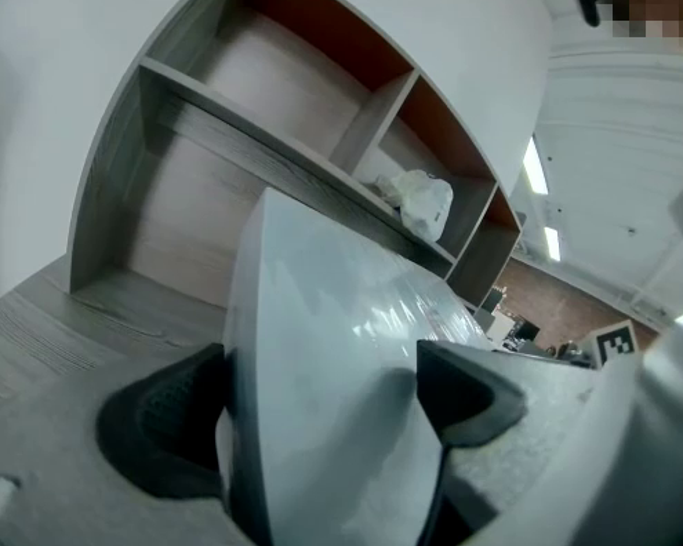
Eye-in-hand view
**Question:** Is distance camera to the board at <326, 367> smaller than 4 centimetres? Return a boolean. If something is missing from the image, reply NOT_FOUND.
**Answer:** false

